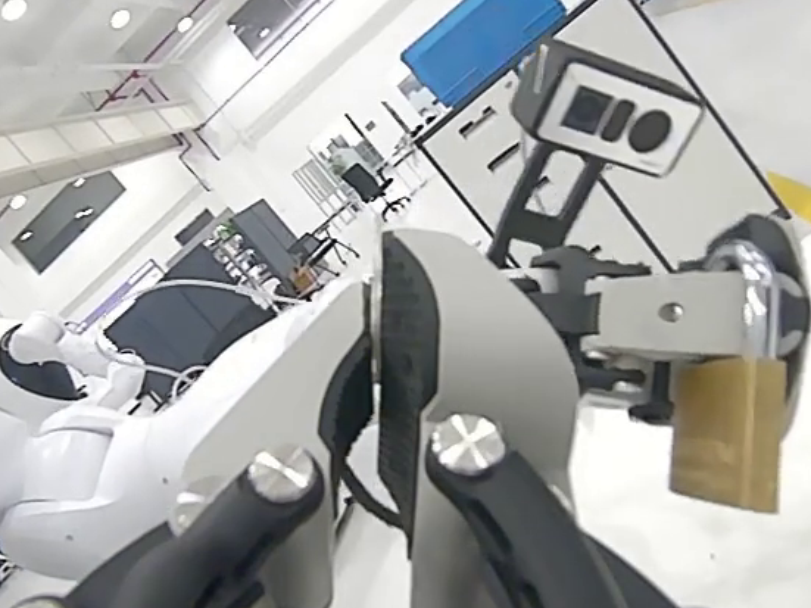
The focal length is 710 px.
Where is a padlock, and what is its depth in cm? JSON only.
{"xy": [727, 432], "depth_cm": 16.1}
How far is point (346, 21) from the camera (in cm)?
578.7
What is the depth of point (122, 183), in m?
5.837
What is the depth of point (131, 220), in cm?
579.0
